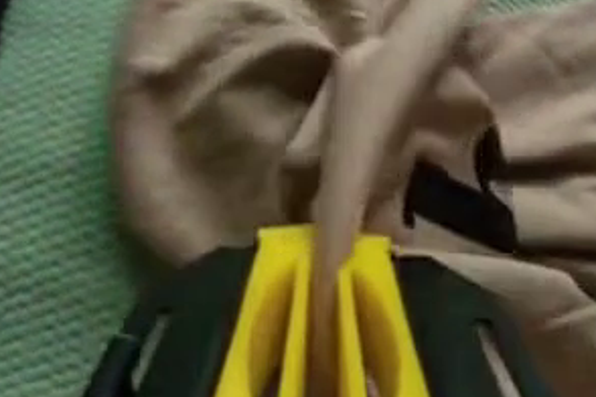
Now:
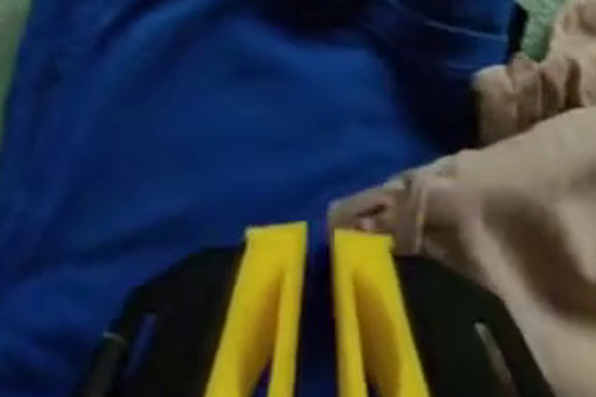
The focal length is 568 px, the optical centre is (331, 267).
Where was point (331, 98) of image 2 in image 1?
out of view
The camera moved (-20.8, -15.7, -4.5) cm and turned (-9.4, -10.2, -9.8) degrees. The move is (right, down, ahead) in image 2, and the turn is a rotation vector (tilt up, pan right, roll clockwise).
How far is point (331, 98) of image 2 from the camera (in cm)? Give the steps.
Same point in image 1: out of view, so can't triangulate
Estimated depth ≈ 31.2 cm
